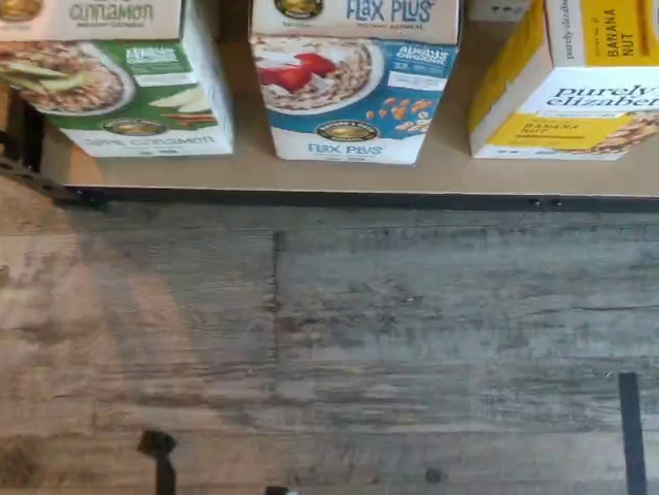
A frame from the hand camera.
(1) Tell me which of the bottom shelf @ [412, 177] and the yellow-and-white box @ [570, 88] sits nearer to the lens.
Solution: the yellow-and-white box
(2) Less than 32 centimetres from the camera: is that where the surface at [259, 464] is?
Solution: nope
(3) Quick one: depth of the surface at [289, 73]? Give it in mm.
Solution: 404 millimetres
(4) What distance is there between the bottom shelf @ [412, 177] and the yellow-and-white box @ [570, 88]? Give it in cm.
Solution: 19.2 centimetres
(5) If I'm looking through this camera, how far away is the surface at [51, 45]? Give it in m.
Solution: 0.362 metres
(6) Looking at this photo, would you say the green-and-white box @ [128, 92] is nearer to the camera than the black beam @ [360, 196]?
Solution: yep
